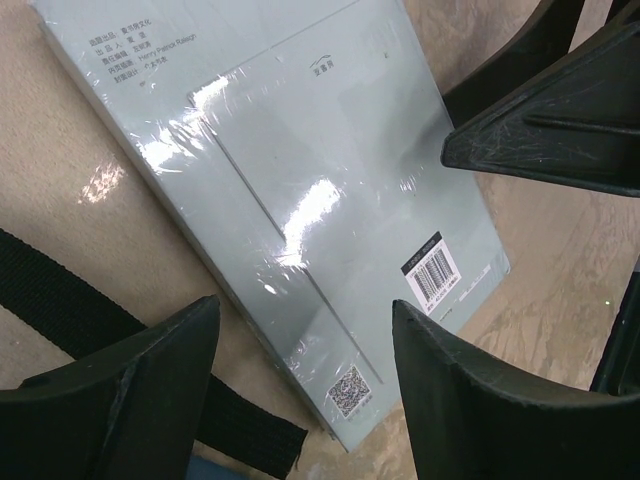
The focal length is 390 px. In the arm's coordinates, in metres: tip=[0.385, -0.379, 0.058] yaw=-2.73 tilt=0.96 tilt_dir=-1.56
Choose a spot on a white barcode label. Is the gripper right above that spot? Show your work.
White barcode label: at (432, 274)
Where the gripper would land: (284, 301)
Offset right in the picture ≈ 0.086 m
Offset up in the picture ≈ 0.008 m
Picture right, in the arm's axes = (cos(yaw), sin(yaw)) = (cos(-2.73), sin(-2.73)) = (-0.916, -0.400)
Picture up, in the arm's axes = (-sin(yaw), cos(yaw)) = (0.400, -0.916)
Move = offset right × picture right + offset up × picture up = 0.086 × (-0.916, -0.400) + 0.008 × (0.400, -0.916) = (-0.076, -0.042) m
Target = tip + move = (0.385, -0.379) + (-0.076, -0.042) = (0.309, -0.421) m
Length of the move = √((-0.076)² + (-0.042)²) = 0.087 m
Lined up (within 0.02 m)? 0.087 ≥ 0.02, so no
